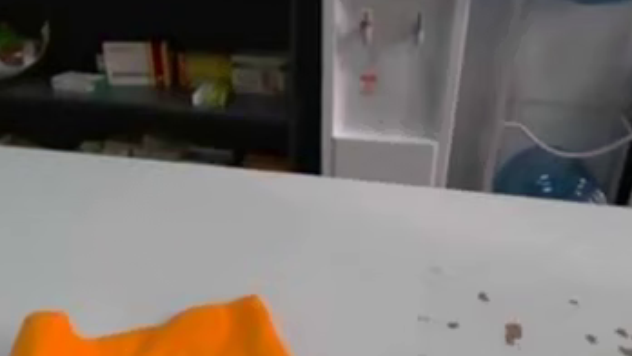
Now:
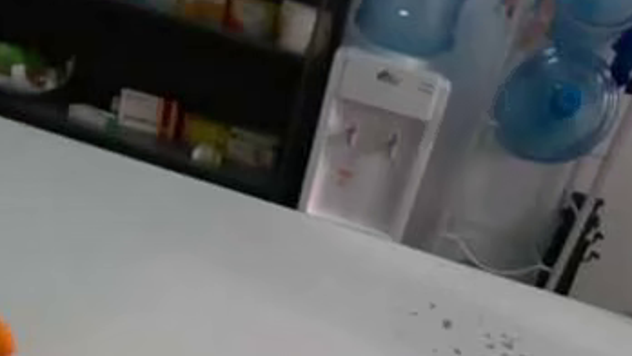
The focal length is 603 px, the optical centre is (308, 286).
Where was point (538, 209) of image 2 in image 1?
[619, 64]
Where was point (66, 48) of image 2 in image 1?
[36, 13]
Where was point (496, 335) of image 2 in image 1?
[606, 332]
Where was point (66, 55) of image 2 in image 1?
[39, 22]
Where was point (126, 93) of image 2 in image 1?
[109, 48]
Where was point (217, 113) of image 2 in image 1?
[213, 43]
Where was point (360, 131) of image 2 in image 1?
[375, 22]
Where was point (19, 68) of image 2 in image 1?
out of view
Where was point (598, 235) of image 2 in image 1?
out of view
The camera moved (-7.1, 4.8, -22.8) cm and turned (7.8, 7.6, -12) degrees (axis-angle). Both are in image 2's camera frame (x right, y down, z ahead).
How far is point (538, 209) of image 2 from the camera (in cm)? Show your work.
Same point in image 1: (619, 64)
Lens distortion: small
Corrected for the turn = (619, 64) rotated by (-7.8, -7.6, 12) degrees = (543, 217)
Shift in y = 217 - 209 = 8 px, too small to triangulate
Estimated depth ≈ 184.4 cm
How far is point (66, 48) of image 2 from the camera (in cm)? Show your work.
Same point in image 1: (36, 13)
Lens distortion: small
Corrected for the turn = (36, 13) rotated by (-7.8, -7.6, 12) degrees = (10, 35)
Shift in x = 10 - 66 = -56 px
Pixels from centre = 10 - 308 = -298 px
Depth = (focal length · move right - pixels from centre · move ahead) / shift = (603 · (-7.1) - (-298) · (-22.8)) / (-56) = (-4281.3 - 6794.4) / (-56) = -11075.7 / (-56) = 197.8 cm
